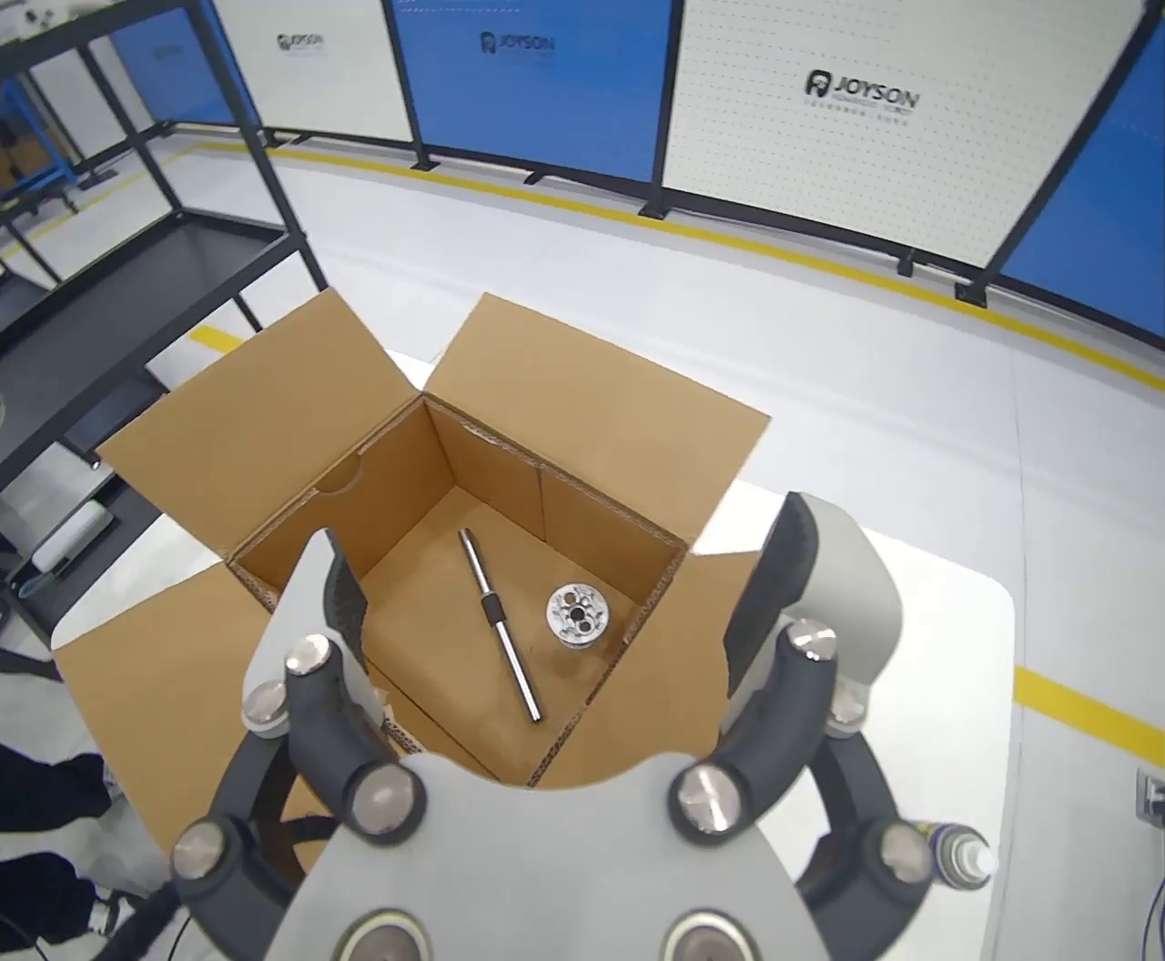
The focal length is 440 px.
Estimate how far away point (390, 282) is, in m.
1.899
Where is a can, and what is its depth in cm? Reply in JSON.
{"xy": [955, 854], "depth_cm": 28.2}
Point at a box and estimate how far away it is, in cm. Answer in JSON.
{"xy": [565, 383], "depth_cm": 39.4}
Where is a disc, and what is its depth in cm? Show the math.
Pixel: (573, 619)
Opposite edges: (554, 591), (600, 637)
Size in pixels = √((600 - 554)² + (637 - 591)²) = 65 px
Actual size ≈ 6.0 cm
Depth = focal length × actual size / size in pixels = 440 × 6.0 / 65 = 40.6 cm
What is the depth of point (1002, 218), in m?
1.610
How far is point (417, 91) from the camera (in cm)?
225.0
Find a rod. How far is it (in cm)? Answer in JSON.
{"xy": [499, 627], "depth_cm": 45.2}
